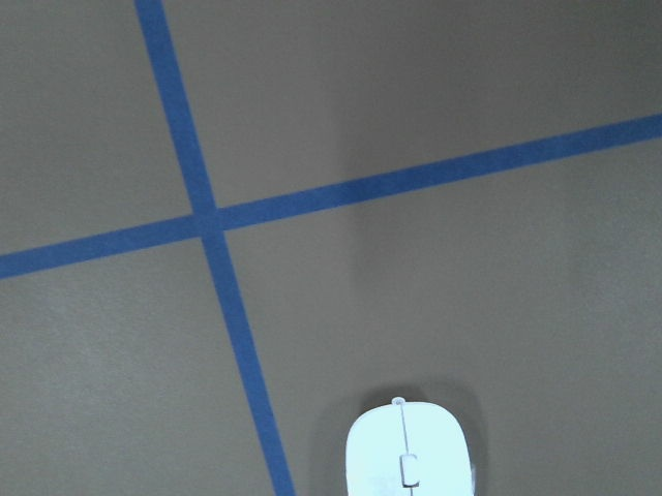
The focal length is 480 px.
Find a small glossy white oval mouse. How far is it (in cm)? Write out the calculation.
Pixel: (408, 450)
Opposite edges: (347, 446), (467, 446)
Span in pixels = 467 - 347 = 120 px
Real span: about 5.9 cm
Distance = focal length * real span / span in pixels = 480 * 5.9 / 120 = 23.6 cm
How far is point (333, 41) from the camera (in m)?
0.19
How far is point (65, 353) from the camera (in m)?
0.22
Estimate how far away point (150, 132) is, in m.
0.20
